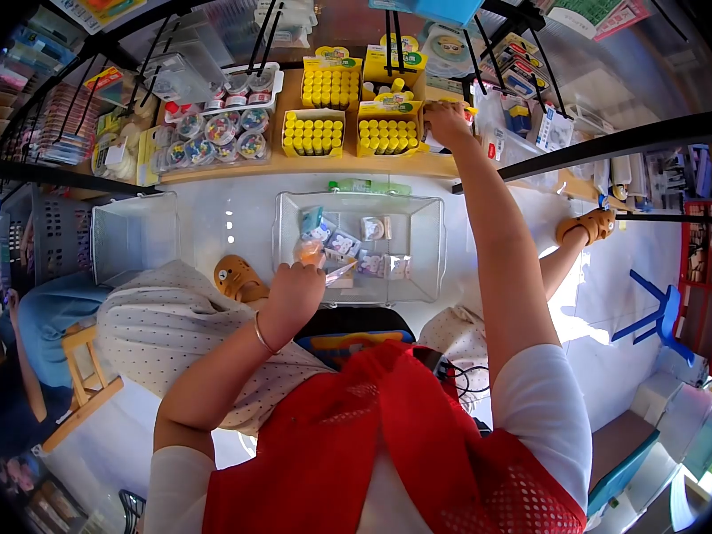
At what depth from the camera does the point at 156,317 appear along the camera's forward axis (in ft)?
1.022

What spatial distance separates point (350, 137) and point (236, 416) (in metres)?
0.595

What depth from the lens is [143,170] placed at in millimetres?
522

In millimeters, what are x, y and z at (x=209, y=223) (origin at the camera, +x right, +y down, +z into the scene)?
(-393, -117, 656)

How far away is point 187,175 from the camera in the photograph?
1.828 feet

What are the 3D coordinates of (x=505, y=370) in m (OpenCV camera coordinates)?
(0.136, 0.094, 0.210)

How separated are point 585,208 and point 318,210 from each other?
990mm

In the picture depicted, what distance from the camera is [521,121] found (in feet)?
1.959

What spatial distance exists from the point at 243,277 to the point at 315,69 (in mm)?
517

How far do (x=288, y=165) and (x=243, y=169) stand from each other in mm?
109

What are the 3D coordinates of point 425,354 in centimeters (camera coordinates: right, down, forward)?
(11.6, 14.8, 43.6)

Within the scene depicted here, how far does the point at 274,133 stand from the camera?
0.570m

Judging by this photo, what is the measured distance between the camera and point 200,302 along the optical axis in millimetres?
400

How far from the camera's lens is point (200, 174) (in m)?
0.565

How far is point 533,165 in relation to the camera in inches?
15.10

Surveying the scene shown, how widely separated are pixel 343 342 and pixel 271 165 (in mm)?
432

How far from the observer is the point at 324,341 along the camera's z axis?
505 millimetres
